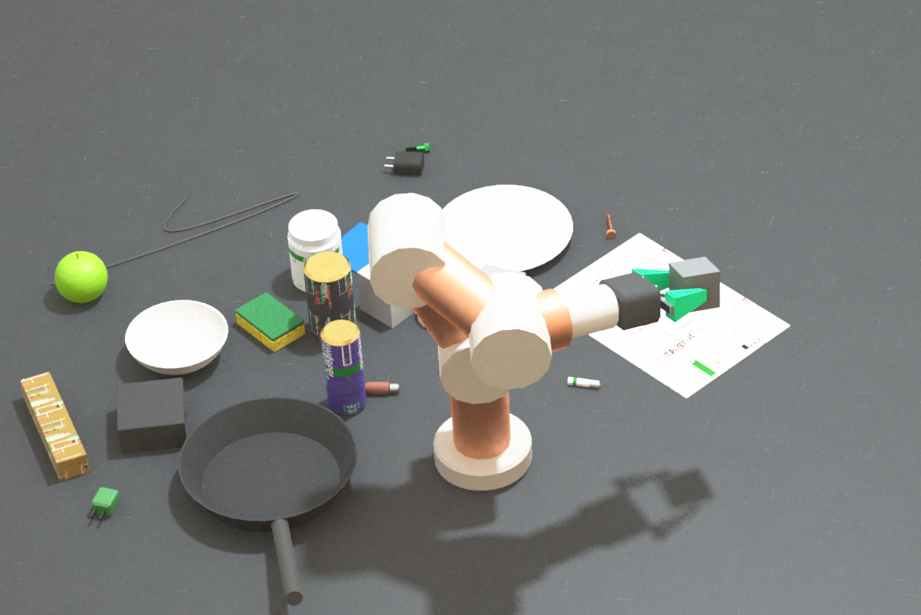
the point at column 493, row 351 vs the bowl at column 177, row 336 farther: The bowl at column 177, row 336.
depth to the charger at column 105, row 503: 3.97 m.
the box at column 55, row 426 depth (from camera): 4.07 m.
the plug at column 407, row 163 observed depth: 4.49 m.
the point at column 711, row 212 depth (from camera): 4.41 m.
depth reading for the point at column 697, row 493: 3.96 m.
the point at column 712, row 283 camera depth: 3.83 m.
